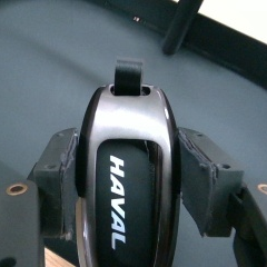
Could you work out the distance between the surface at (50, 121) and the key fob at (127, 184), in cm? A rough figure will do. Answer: roughly 9 centimeters
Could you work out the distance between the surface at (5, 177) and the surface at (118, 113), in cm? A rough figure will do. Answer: roughly 10 centimeters
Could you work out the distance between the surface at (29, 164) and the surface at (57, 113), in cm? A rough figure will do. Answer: roughly 4 centimeters
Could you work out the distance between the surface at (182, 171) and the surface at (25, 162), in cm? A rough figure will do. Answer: roughly 10 centimeters
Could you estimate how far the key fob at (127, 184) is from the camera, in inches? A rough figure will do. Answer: roughly 3 inches
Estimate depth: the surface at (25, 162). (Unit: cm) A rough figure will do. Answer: roughly 15 centimeters
